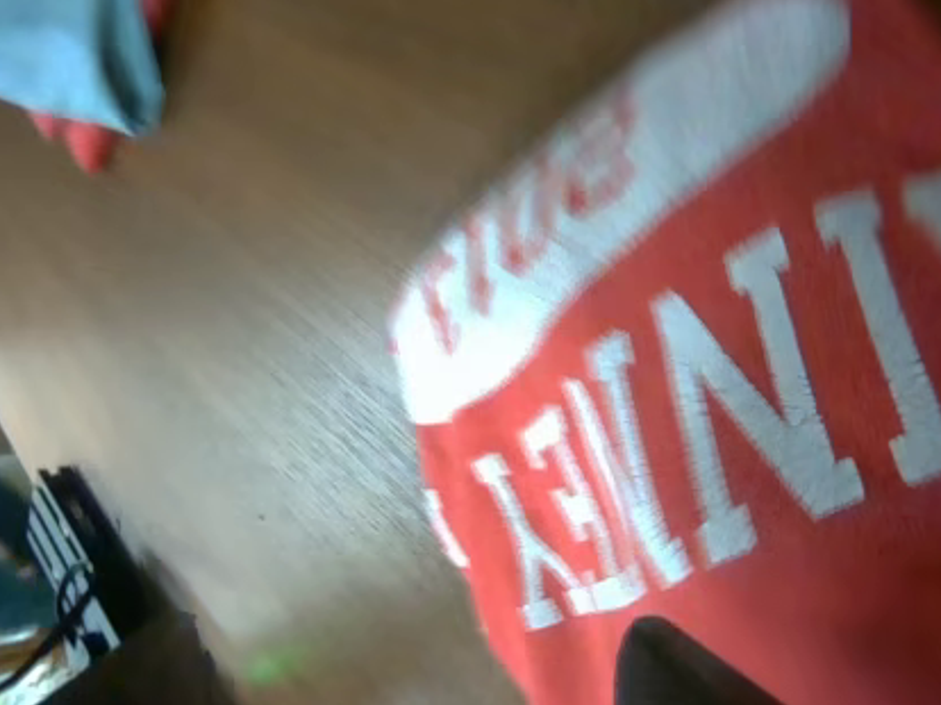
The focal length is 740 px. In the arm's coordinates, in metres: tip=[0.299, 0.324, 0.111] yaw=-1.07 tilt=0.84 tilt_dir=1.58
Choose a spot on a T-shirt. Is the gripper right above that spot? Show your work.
T-shirt: pixel (767, 333)
Where the gripper would land: (682, 531)
Gap right in the picture ≈ 0.015 m
Gap up in the picture ≈ 0.041 m
Picture right, in the arm's axes = (cos(yaw), sin(yaw)) = (cos(-1.07), sin(-1.07)) = (0.480, -0.877)
Picture up, in the arm's axes = (-sin(yaw), cos(yaw)) = (0.877, 0.480)
Move = gap right × picture right + gap up × picture up = 0.015 × (0.480, -0.877) + 0.041 × (0.877, 0.480) = (0.043, 0.007) m
Target = tip + move = (0.299, 0.324) + (0.043, 0.007) = (0.342, 0.331) m
Length of the move = √(0.043² + 0.007²) = 0.044 m
Lined up (within 0.02 m)? 0.044 ≥ 0.02, so no
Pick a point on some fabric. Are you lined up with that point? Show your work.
Fabric: pixel (39, 39)
Where the gripper would land: (682, 531)
Gap right in the picture ≈ -0.320 m
Gap up in the picture ≈ 0.181 m
Picture right, in the arm's axes = (cos(yaw), sin(yaw)) = (cos(-1.07), sin(-1.07)) = (0.480, -0.877)
Picture up, in the arm's axes = (-sin(yaw), cos(yaw)) = (0.877, 0.480)
Move = gap right × picture right + gap up × picture up = -0.320 × (0.480, -0.877) + 0.181 × (0.877, 0.480) = (0.005, 0.368) m
Target = tip + move = (0.299, 0.324) + (0.005, 0.368) = (0.304, 0.692) m
Length of the move = √(0.005² + 0.368²) = 0.368 m
Lined up (within 0.02 m)? 0.368 ≥ 0.02, so no
